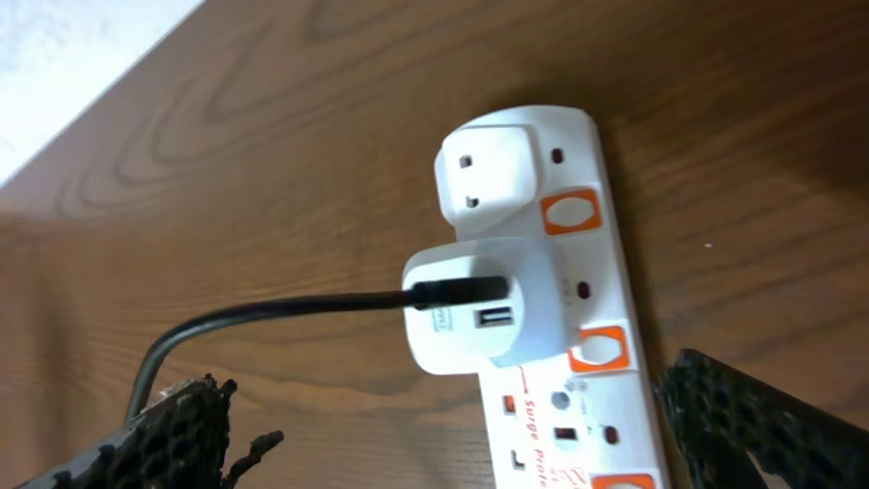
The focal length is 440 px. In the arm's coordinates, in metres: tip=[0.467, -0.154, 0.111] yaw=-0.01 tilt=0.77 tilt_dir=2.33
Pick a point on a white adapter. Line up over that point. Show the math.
White adapter: pixel (547, 341)
Going straight down, the gripper lands at: (543, 360)
Gap right in the image ~ 0.002 m
Gap up in the image ~ 0.007 m
Image right, in the arm's axes = (cos(yaw), sin(yaw)) = (cos(-0.01), sin(-0.01)) = (1.000, -0.010)
Image up, in the arm's axes = (-sin(yaw), cos(yaw)) = (0.010, 1.000)
Move = gap right * image right + gap up * image up = 0.002 * (1.000, -0.010) + 0.007 * (0.010, 1.000) = (0.002, 0.007) m
Goal = tip + move = (0.467, -0.154) + (0.002, 0.007) = (0.469, -0.147) m
Length of the move = sqrt(0.002**2 + 0.007**2) = 0.007 m
Lined up already (within 0.02 m)? 0.007 < 0.02, so yes
